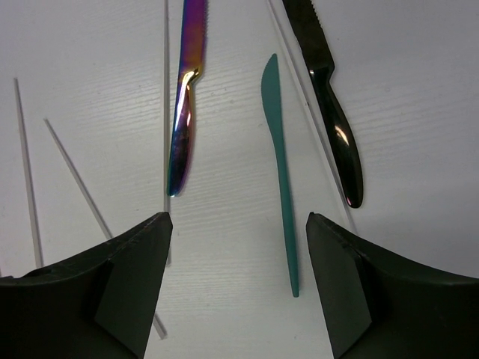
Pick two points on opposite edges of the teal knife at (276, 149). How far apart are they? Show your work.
Physical size ≈ 17.9 cm
Edge pixels: (268, 61), (291, 289)
Size in pixels = √((291 - 268)² + (289 - 61)²) = 229 px
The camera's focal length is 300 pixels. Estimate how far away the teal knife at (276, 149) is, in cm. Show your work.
Distance = focal length × physical size / size in pixels = 300 × 17.9 / 229 = 23.4 cm
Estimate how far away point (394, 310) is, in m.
0.065
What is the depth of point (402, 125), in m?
0.206
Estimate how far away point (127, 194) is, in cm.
26.3
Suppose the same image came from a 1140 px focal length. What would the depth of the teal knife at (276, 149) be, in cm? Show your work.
Distance = focal length × physical size / size in pixels = 1140 × 17.9 / 229 = 89.1 cm
